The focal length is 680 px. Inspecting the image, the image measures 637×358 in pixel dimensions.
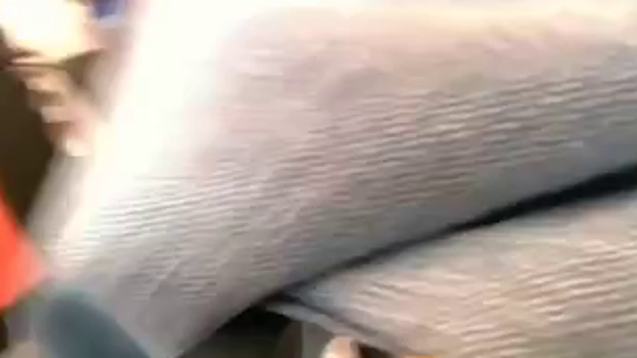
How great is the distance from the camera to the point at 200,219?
0.265 ft

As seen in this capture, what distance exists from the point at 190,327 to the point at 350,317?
2.2 cm

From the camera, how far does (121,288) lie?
0.282 ft

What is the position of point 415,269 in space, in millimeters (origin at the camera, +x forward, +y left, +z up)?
(72, -11, -10)

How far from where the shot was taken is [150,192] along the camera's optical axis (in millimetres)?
84

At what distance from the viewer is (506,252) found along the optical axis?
6.7 cm

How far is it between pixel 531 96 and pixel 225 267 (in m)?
0.04

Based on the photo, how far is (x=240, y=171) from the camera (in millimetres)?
79

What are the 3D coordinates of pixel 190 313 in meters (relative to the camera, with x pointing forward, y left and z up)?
(0.084, 0.016, -0.017)

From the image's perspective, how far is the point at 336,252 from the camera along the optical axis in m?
0.08

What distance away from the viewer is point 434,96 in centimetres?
7.0

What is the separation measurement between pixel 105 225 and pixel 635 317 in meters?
0.06

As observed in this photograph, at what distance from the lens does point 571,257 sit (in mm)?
63

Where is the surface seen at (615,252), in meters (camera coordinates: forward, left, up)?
(0.061, -0.028, -0.007)

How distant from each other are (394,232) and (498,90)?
0.062ft

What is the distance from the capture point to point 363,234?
0.246ft

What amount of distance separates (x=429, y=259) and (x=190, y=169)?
0.101ft

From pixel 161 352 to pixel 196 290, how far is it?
0.01m
